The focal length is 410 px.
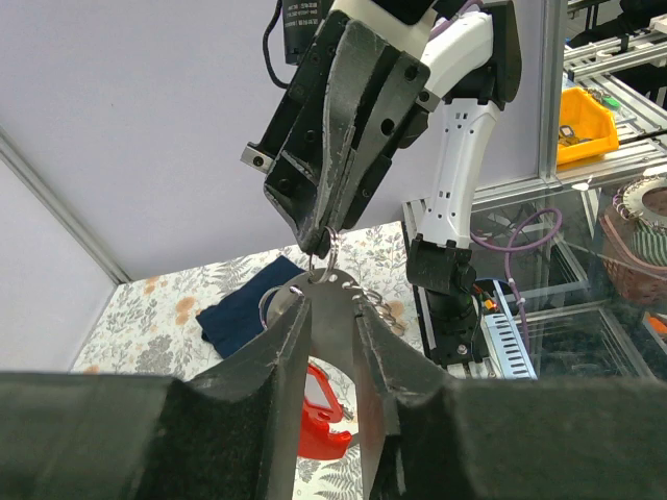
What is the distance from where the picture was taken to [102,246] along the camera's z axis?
0.97 metres

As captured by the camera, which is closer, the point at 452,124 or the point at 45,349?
the point at 452,124

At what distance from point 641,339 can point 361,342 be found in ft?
1.93

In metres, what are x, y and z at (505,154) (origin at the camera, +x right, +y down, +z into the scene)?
(0.341, -0.202, 0.808)

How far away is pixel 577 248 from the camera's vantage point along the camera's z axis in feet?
2.19

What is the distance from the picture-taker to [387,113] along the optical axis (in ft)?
0.68

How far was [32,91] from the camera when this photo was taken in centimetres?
73.9

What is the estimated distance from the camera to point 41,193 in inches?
33.70

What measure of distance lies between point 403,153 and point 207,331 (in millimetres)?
515

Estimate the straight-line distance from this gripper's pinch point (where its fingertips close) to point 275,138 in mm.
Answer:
128

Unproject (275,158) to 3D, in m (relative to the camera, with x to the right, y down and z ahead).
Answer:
(-0.034, -0.054, 0.228)

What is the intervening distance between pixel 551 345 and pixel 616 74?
950 mm

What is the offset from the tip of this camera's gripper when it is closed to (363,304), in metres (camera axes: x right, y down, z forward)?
(0.013, -0.002, -0.014)

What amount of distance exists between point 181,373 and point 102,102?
0.53 meters

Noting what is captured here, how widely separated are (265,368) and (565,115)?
1.04m

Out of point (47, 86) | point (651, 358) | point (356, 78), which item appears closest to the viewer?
point (356, 78)

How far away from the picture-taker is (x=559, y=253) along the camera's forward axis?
673mm

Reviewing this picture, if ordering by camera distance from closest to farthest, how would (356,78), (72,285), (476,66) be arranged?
(356,78) < (476,66) < (72,285)

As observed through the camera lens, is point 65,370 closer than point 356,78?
No

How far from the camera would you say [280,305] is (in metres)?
0.16

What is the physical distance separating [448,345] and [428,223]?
18.4 cm

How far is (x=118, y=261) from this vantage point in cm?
100.9

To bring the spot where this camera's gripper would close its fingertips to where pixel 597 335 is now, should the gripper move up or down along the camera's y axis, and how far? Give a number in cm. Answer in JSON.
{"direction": "down", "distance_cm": 9.2}

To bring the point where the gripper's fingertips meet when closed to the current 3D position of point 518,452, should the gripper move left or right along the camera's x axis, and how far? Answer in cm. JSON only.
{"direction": "right", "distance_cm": 1.8}

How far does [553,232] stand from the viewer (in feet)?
2.28

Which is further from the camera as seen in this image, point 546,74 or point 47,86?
point 47,86

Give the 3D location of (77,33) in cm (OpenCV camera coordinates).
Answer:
(-43.8, -37.6, 67.9)
